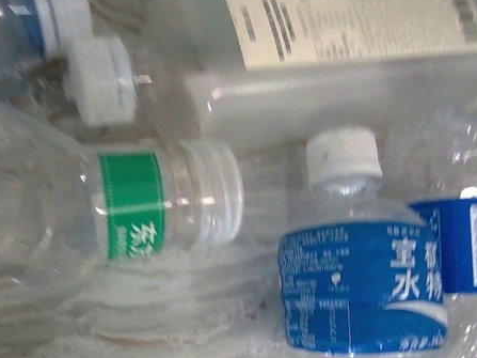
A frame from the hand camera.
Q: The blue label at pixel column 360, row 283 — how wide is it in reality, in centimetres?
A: Roughly 5.9 cm
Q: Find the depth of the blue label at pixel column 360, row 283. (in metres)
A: Roughly 0.144 m
